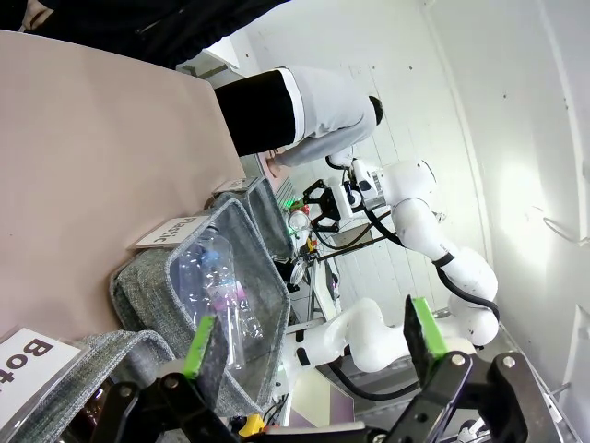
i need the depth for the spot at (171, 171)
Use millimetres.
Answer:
Around 547 mm.
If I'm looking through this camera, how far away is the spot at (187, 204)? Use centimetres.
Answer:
57.5 cm from the camera.
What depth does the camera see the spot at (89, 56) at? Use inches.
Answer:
Its depth is about 14.7 in.
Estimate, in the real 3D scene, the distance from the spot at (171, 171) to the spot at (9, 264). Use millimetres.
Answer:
Roughly 367 mm.
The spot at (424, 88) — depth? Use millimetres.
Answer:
Close to 2965 mm.
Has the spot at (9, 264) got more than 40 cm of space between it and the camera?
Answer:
No.
